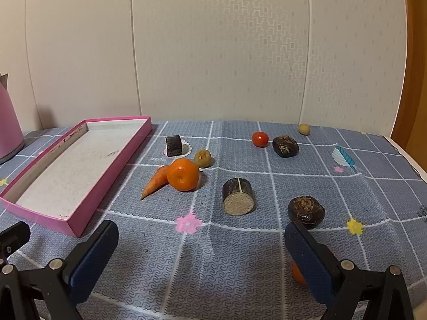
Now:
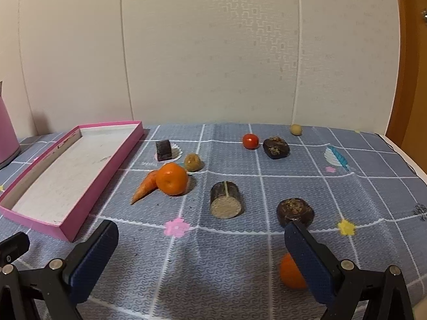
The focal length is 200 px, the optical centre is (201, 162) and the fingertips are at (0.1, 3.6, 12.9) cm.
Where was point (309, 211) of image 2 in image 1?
[320, 209]
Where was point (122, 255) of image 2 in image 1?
[132, 251]
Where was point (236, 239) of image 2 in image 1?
[248, 236]
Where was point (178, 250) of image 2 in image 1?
[190, 247]
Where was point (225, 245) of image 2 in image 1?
[238, 242]
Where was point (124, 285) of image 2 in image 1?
[134, 282]
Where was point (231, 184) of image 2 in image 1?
[244, 181]
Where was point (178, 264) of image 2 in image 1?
[191, 261]
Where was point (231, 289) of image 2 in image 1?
[244, 286]
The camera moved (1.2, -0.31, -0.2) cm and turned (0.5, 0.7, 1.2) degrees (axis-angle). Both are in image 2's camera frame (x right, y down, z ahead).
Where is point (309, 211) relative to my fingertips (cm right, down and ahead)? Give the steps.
Same point in image 1: (320, 209)
Lens distortion: too large to triangulate
Estimated depth ≈ 19.0 cm
Right of the camera ≈ 11.8 cm
Down from the camera ≈ 5.3 cm
Offset = (right, down, depth) - fingertips = (11.8, 5.3, 19.0) - (0.1, 3.6, 12.9) = (11.7, 1.7, 6.1) cm
Between the fingers? no
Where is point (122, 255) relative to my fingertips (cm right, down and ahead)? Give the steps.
Same point in image 1: (132, 251)
Lens distortion: too large to triangulate
Estimated depth ≈ 17.9 cm
Right of the camera ≈ -8.1 cm
Down from the camera ≈ 9.6 cm
Offset = (right, down, depth) - fingertips = (-8.1, 9.6, 17.9) - (0.1, 3.6, 12.9) = (-8.2, 6.0, 5.0) cm
Between the fingers? no
